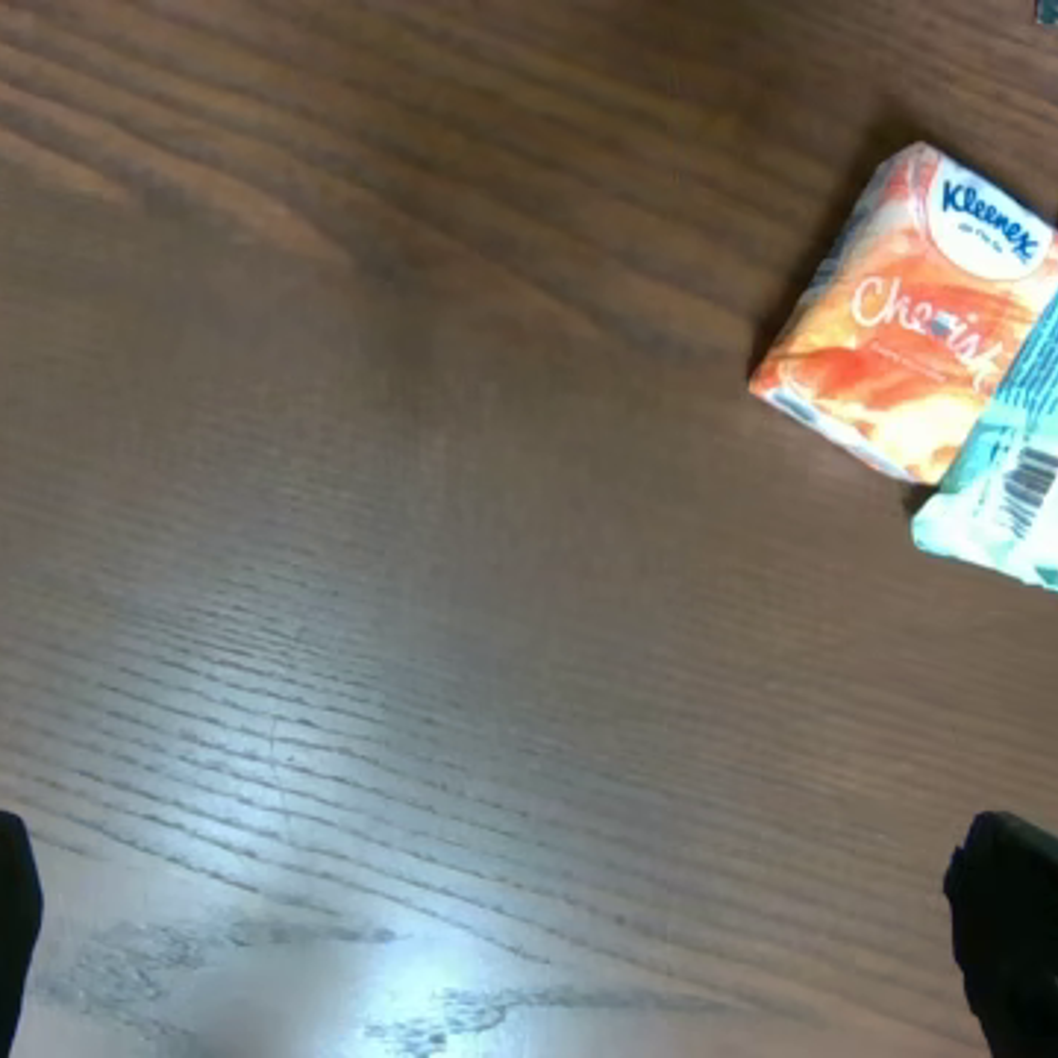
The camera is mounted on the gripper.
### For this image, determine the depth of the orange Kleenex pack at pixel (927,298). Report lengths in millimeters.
Depth: 241mm.

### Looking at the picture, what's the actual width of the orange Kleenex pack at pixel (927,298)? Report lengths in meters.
0.054m

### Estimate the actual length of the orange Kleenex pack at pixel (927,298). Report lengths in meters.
It comes to about 0.075m.

